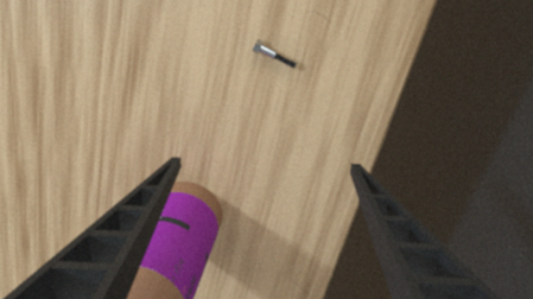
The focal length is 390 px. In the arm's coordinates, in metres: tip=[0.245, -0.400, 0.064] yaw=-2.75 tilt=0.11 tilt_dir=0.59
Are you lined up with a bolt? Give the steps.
Bolt: pixel (272, 53)
Going straight down, the gripper lands at: (285, 89)
Offset right in the picture ≈ -0.009 m
Offset up in the picture ≈ 0.025 m
Picture right, in the arm's axes = (cos(yaw), sin(yaw)) = (cos(-2.75), sin(-2.75)) = (-0.924, -0.382)
Picture up, in the arm's axes = (-sin(yaw), cos(yaw)) = (0.382, -0.924)
Move = offset right * picture right + offset up * picture up = -0.009 * (-0.924, -0.382) + 0.025 * (0.382, -0.924) = (0.018, -0.020) m
Goal = tip + move = (0.245, -0.400) + (0.018, -0.020) = (0.263, -0.420) m
Distance to move = sqrt(0.018^2 + (-0.020)^2) = 0.027 m
Lined up (within 0.02 m)? 0.027 >= 0.02, so no
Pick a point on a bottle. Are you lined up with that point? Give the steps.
Bottle: pixel (176, 255)
Going straight down, the gripper lands at: (285, 89)
Offset right in the picture ≈ -0.054 m
Offset up in the picture ≈ -0.083 m
Picture right, in the arm's axes = (cos(yaw), sin(yaw)) = (cos(-2.75), sin(-2.75)) = (-0.924, -0.382)
Picture up, in the arm's axes = (-sin(yaw), cos(yaw)) = (0.382, -0.924)
Move = offset right * picture right + offset up * picture up = -0.054 * (-0.924, -0.382) + (-0.083) * (0.382, -0.924) = (0.018, 0.097) m
Goal = tip + move = (0.245, -0.400) + (0.018, 0.097) = (0.263, -0.303) m
Distance to move = sqrt(0.018^2 + 0.097^2) = 0.099 m
Lined up (within 0.02 m)? 0.099 >= 0.02, so no
